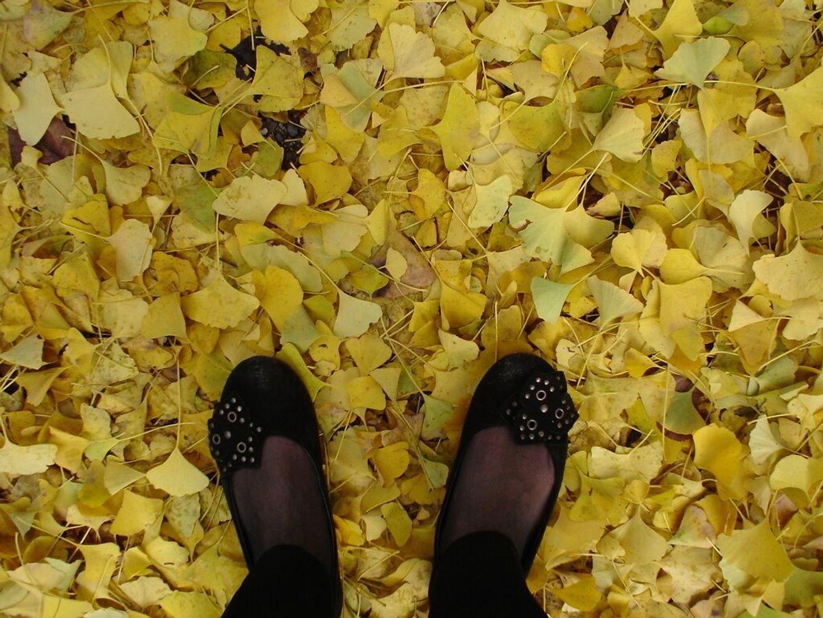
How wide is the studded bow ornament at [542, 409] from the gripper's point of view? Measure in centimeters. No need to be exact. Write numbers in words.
Five centimetres.
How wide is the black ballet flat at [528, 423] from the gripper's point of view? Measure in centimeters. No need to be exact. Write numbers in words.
Eight centimetres.
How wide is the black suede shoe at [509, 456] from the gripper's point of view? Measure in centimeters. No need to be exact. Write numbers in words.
Eight centimetres.
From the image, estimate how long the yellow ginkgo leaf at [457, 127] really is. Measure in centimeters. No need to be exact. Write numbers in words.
Six centimetres.
